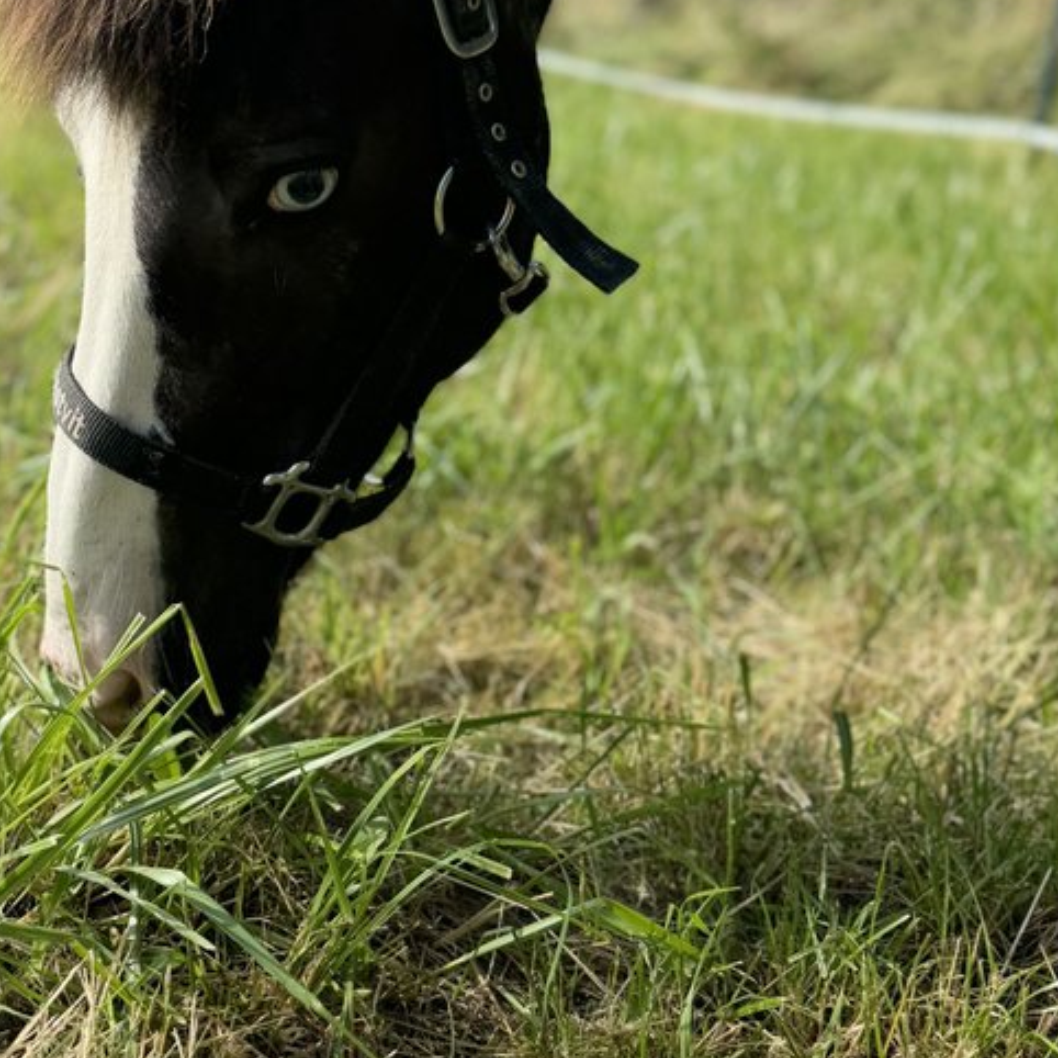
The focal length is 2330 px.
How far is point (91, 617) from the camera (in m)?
0.934
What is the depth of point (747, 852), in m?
0.993
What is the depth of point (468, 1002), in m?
0.893
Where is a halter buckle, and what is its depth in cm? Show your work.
Position in the image: (314, 499)
Endpoints: (249, 534), (413, 451)
Span in pixels = √((413 - 249)² + (534 - 451)²) = 184 px
Physical span ≈ 7.5 cm
Distance = focal length · physical span / span in pixels = 2330 · 7.5 / 184 = 95.0 cm
